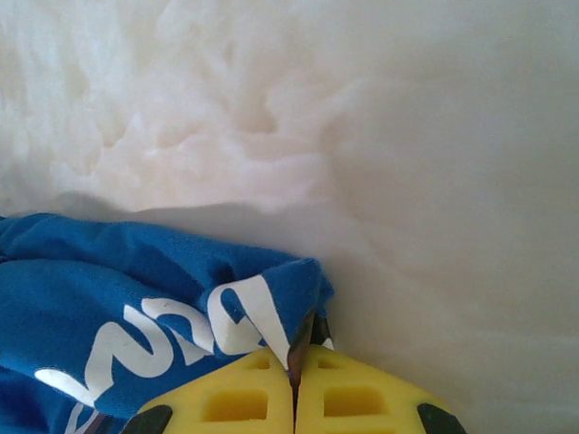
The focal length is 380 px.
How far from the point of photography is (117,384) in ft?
0.38

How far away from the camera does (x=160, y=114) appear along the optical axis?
11.7cm

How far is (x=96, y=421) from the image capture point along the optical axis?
139 mm

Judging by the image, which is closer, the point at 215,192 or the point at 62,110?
the point at 215,192

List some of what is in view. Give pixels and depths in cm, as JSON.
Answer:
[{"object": "pale lettering", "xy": [267, 310], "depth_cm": 8.3}, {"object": "t-shirt", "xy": [126, 277], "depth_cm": 12.9}]

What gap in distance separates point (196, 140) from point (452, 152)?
0.07 m

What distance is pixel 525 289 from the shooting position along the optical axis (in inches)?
2.48

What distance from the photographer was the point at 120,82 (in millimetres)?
126

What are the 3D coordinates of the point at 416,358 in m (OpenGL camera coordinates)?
(0.027, -0.030, -0.079)

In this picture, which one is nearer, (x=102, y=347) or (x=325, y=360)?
(x=325, y=360)

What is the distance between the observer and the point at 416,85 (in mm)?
67

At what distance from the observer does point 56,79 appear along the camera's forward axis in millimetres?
157

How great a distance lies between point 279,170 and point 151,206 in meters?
0.06

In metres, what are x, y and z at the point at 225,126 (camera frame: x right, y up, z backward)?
(-0.017, 0.024, -0.100)

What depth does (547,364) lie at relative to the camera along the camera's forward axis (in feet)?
0.21

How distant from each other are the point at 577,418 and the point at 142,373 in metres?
0.11

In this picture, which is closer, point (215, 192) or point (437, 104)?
point (437, 104)

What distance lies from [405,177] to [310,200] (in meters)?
0.02
